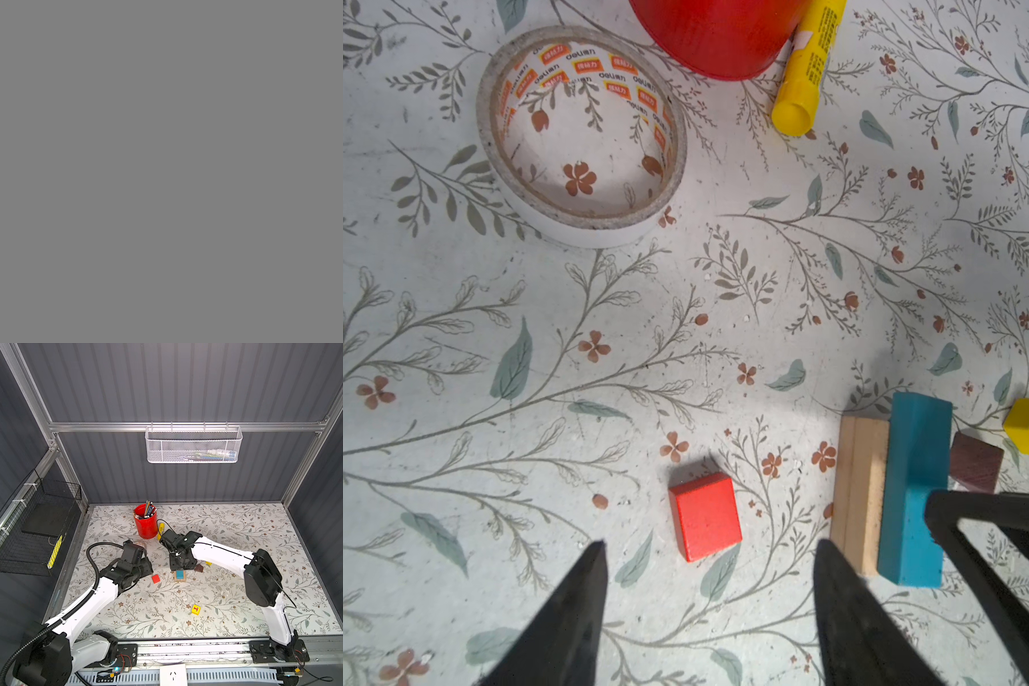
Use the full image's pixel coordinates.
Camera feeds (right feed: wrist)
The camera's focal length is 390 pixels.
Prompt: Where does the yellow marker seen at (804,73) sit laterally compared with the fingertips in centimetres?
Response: 5.9 right

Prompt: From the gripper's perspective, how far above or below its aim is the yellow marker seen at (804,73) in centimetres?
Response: 11.8 up

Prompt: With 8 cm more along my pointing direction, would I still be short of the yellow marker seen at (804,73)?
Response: yes

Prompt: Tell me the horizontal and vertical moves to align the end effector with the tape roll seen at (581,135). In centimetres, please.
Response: 6.2 left and 8.8 up

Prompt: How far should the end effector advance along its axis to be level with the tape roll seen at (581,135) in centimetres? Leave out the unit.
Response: 16.0

